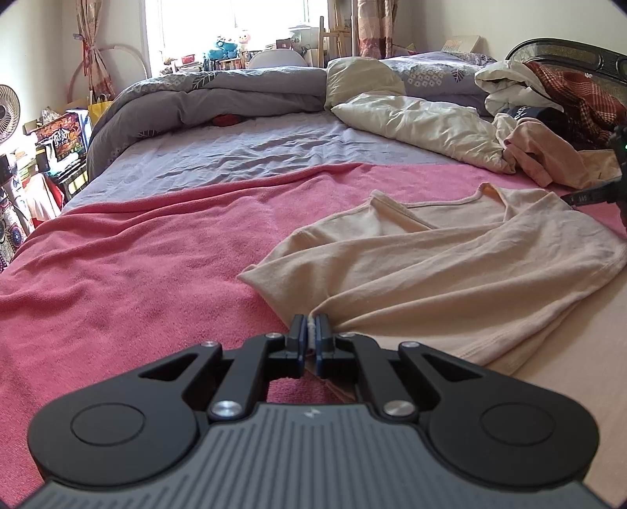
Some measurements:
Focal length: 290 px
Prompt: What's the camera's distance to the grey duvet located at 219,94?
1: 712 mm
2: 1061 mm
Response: 1

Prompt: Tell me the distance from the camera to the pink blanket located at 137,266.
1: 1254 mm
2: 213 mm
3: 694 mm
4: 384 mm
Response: 2

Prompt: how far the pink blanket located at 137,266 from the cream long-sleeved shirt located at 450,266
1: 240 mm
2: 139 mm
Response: 1

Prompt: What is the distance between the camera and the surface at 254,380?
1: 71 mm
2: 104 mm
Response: 1

